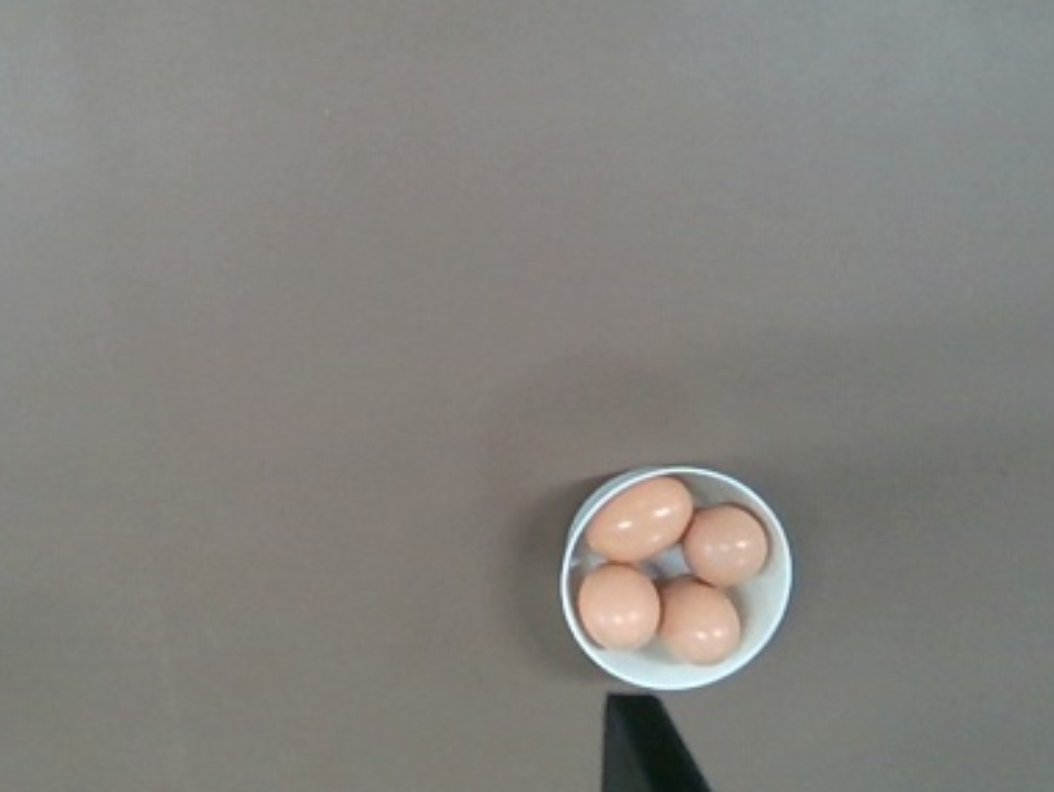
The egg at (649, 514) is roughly 0.04 meters across.
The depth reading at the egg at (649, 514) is 0.54 meters.
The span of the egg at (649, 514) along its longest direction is 0.06 meters.
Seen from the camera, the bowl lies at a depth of 0.55 meters.
